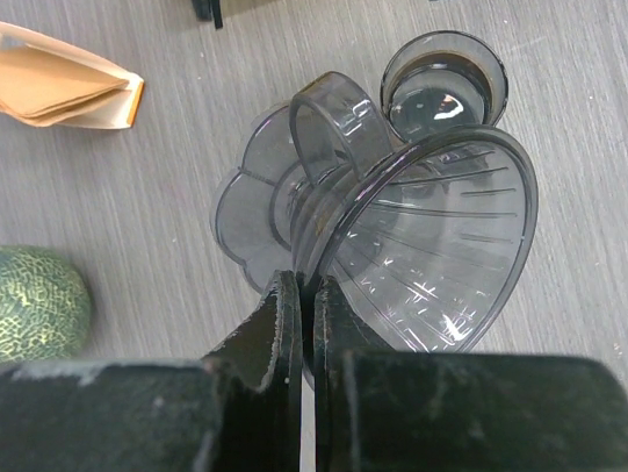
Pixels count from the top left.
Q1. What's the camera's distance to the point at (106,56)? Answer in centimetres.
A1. 44.0 cm.

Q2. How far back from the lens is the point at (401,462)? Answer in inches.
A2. 1.2 in.

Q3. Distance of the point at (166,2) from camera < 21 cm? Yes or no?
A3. no

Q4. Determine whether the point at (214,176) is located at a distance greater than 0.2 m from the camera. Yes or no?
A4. yes

